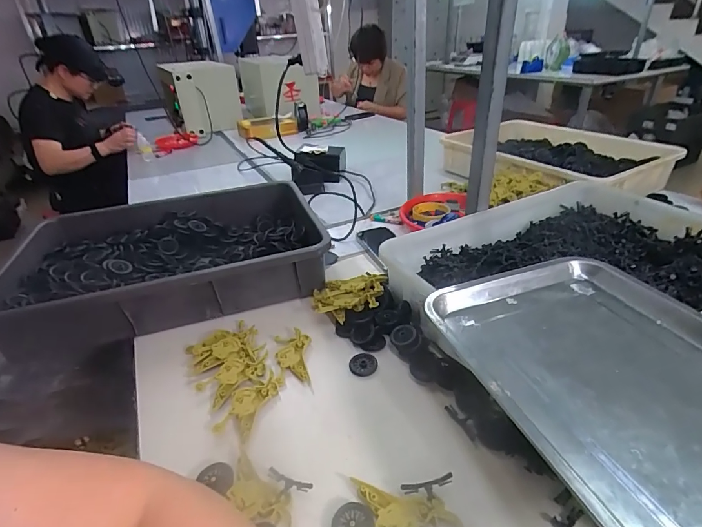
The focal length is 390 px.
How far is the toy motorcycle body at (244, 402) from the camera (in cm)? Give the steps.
Edges: (282, 373), (239, 438)
Physical span ~ 9.4 cm
Span in the image = sqrt((282 - 239)**2 + (438 - 373)**2) = 78 px
Distance from the camera = focal length * physical span / span in the image = 390 * 9.4 / 78 = 47.0 cm
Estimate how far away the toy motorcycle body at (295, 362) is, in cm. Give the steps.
Edges: (294, 328), (311, 389)
Physical span ~ 8.9 cm
Span in the image = sqrt((311 - 294)**2 + (389 - 328)**2) = 63 px
Distance from the camera = focal length * physical span / span in the image = 390 * 8.9 / 63 = 55.1 cm
